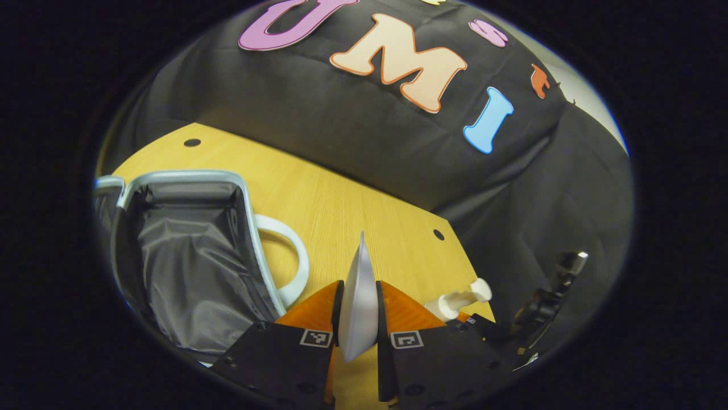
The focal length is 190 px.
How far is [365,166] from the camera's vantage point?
1.779 ft

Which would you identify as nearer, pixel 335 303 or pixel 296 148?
pixel 335 303

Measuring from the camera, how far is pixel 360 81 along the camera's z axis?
1.150 ft

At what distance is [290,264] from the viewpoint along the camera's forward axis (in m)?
0.249

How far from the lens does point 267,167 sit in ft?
1.358

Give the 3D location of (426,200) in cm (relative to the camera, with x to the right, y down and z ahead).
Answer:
(23.9, -3.8, 66.6)

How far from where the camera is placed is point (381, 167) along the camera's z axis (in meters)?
0.547

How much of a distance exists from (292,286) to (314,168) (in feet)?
1.353

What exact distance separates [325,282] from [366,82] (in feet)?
1.656

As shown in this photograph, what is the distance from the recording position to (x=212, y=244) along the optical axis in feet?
0.631

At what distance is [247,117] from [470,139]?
2.291 feet

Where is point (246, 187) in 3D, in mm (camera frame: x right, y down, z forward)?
(-181, -39, 237)

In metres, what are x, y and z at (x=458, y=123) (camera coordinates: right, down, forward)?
(0.290, -0.300, 0.446)

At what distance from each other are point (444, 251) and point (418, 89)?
1.818 feet

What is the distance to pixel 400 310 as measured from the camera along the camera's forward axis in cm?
8.5

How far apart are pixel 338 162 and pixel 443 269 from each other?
0.468 m

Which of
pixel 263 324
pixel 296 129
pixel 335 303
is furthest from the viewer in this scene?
pixel 296 129

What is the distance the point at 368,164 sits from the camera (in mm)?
536

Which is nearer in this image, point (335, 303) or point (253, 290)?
point (335, 303)

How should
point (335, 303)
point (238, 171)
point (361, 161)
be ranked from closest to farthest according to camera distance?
point (335, 303) < point (238, 171) < point (361, 161)

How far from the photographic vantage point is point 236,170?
348 millimetres

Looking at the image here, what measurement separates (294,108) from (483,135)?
591 mm

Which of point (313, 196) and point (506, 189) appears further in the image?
point (506, 189)
